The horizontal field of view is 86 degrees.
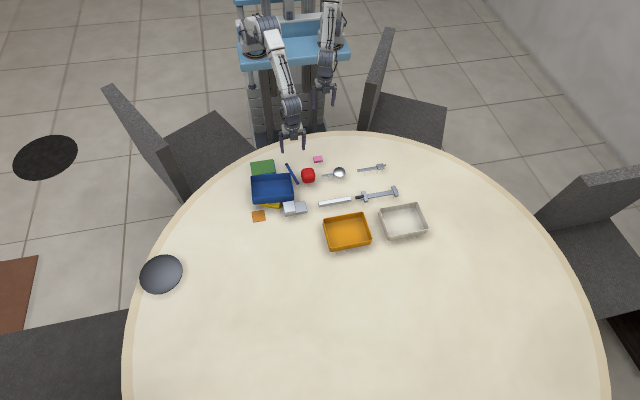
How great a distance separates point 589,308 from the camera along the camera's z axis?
1329mm

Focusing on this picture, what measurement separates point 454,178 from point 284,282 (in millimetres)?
937

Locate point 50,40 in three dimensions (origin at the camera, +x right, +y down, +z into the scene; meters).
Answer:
(-2.578, -1.526, 3.275)

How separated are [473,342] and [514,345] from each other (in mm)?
149

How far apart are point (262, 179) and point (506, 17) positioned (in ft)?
11.939

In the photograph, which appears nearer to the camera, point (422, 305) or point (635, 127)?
point (422, 305)

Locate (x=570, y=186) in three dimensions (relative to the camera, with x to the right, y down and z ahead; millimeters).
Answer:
(1071, -58, 1463)

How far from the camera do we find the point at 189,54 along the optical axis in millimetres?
3251

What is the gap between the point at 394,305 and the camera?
130.1 centimetres

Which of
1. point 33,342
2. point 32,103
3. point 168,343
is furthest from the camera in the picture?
point 32,103

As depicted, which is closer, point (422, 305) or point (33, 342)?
point (422, 305)

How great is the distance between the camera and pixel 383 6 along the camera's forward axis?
151.20 inches

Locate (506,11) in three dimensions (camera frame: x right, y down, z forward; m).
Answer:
(2.003, -2.024, 3.675)

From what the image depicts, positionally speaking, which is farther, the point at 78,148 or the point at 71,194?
the point at 78,148

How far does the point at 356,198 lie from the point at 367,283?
38.5cm

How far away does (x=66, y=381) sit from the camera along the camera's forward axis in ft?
4.380

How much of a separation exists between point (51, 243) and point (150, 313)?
4.780 ft

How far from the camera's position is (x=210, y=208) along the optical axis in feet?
4.888

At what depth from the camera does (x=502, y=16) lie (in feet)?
12.277

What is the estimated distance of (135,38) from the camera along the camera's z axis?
10.978 ft

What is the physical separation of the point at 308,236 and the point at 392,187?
455 millimetres

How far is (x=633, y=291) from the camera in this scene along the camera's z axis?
1.628m

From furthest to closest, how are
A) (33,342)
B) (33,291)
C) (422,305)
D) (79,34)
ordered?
(79,34) > (33,291) > (33,342) > (422,305)
